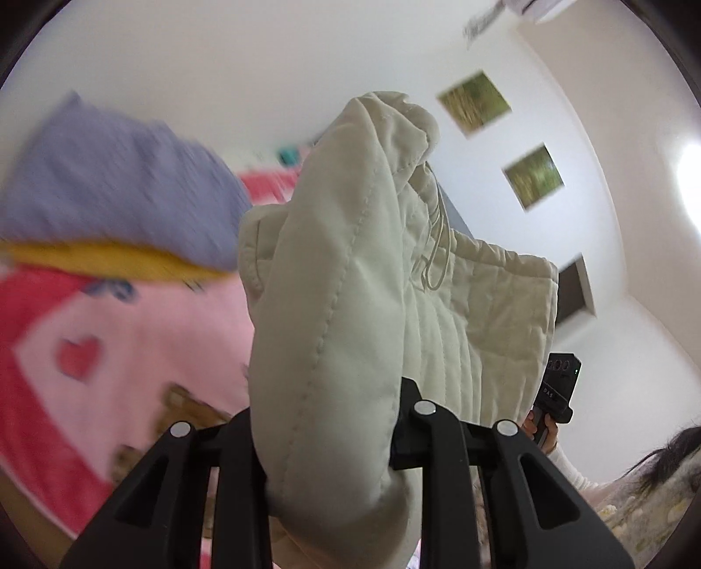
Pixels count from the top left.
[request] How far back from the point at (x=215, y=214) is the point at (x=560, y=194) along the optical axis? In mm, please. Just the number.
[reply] 1194
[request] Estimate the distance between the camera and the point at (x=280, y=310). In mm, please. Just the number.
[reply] 68
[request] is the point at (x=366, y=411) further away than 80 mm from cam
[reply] no
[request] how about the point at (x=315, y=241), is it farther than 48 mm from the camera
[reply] yes
